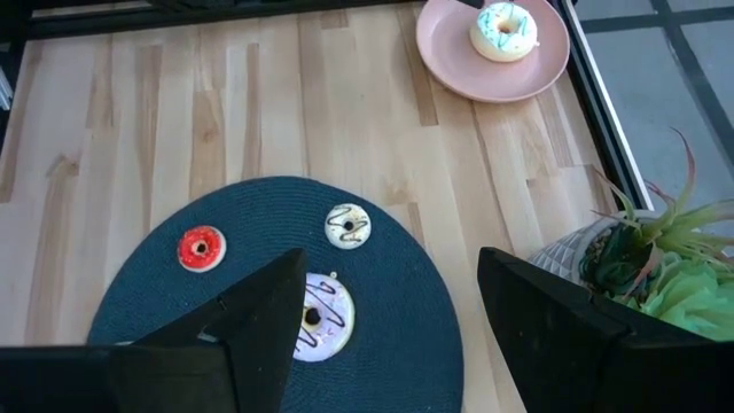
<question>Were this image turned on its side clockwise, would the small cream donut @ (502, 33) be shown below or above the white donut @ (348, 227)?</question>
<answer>Below</answer>
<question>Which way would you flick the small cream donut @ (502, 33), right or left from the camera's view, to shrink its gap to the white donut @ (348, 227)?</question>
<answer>Left</answer>
